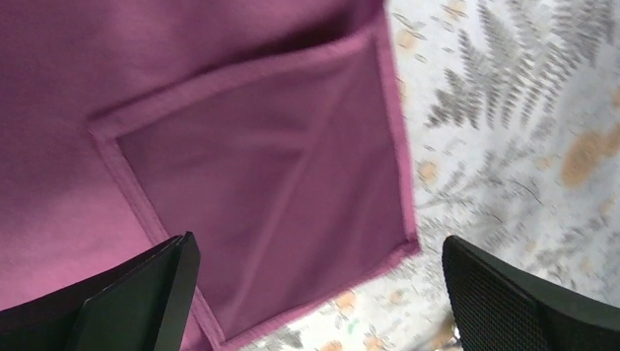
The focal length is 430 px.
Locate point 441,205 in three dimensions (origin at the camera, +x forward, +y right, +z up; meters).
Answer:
(0.269, 0.084, -0.019)

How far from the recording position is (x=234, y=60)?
6.95 inches

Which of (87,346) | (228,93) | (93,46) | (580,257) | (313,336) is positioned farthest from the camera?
(580,257)

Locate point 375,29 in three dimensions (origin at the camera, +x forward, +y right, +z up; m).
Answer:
(0.196, 0.030, 0.067)

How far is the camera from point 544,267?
1.174 ft

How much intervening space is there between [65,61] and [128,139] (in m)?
0.04

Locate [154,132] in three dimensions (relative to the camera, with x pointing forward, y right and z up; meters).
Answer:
(0.174, -0.063, 0.017)

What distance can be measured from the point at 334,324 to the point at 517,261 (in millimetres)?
169

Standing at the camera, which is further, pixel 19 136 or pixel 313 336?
pixel 313 336

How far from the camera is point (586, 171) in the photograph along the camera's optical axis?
32.8 cm

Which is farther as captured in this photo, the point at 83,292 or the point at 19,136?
the point at 19,136

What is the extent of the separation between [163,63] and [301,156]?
74mm

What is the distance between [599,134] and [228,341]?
0.31 meters

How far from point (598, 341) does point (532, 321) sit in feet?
0.07

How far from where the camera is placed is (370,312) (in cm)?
28.0

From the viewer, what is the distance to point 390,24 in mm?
203

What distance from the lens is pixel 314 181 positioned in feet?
0.71

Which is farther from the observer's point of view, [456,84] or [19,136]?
[456,84]

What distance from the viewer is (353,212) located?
0.23 m

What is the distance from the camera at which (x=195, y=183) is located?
19.0 centimetres

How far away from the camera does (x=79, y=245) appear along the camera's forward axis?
17.9 cm

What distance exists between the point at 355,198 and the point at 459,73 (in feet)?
0.30

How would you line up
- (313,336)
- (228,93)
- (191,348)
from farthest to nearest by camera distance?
(313,336) → (191,348) → (228,93)
